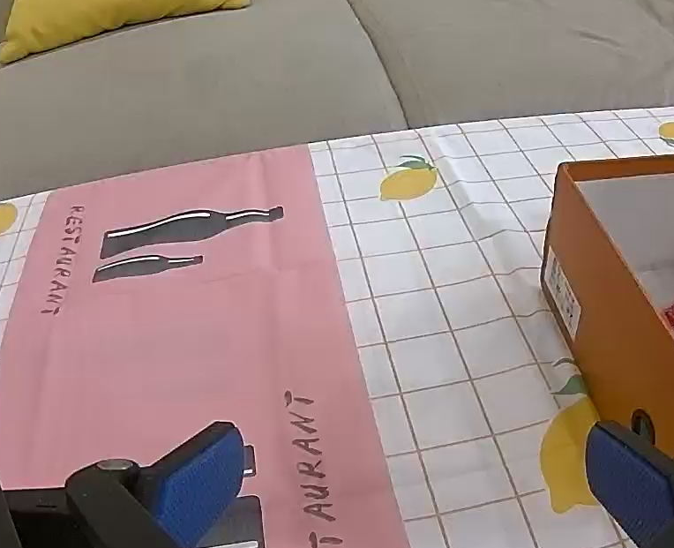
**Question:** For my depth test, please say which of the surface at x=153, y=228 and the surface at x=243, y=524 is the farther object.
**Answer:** That's the surface at x=153, y=228.

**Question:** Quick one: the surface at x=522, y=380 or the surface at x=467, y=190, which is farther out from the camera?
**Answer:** The surface at x=467, y=190.

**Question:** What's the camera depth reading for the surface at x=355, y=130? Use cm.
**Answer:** It's about 74.9 centimeters away.

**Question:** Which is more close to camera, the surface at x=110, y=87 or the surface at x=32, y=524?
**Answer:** The surface at x=32, y=524 is closer to the camera.

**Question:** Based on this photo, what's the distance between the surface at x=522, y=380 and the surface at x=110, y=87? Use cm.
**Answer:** roughly 69.6 centimeters

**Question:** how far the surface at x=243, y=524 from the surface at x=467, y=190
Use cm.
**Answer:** Somewhere around 38.3 centimeters.

